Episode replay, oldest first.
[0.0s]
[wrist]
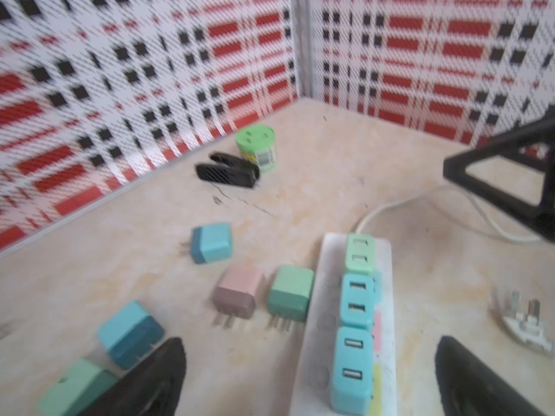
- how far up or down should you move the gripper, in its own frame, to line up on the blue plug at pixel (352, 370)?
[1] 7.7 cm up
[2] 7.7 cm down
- 2
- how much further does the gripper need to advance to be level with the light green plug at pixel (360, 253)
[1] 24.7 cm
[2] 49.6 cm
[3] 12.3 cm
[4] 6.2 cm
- 3
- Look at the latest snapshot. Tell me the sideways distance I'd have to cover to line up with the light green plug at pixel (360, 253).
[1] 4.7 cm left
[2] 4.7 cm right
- 2
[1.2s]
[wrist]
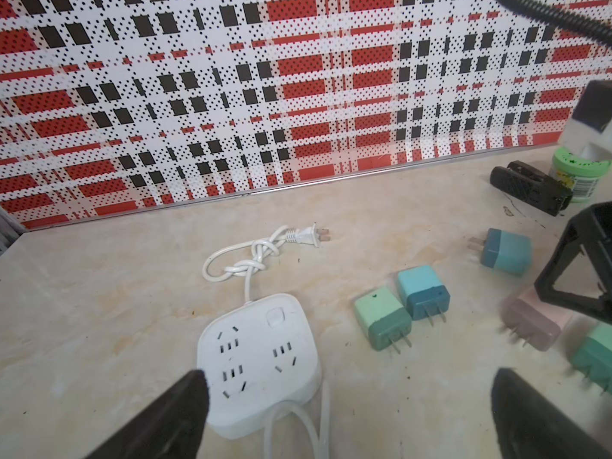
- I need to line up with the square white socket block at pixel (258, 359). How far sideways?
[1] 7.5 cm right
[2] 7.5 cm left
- 2
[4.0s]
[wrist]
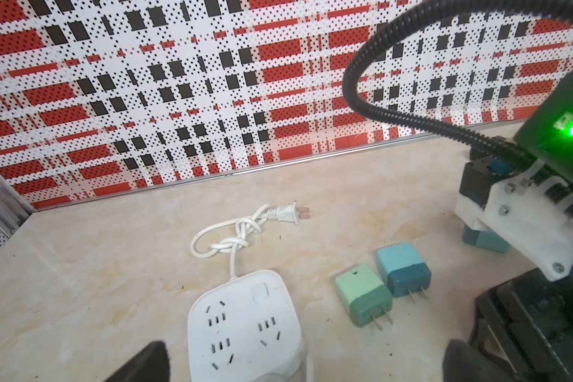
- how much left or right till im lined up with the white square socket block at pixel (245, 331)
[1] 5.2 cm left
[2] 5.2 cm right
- 1
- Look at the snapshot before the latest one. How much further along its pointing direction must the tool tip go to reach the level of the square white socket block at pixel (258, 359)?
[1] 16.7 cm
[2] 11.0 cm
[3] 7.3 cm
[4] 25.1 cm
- 2
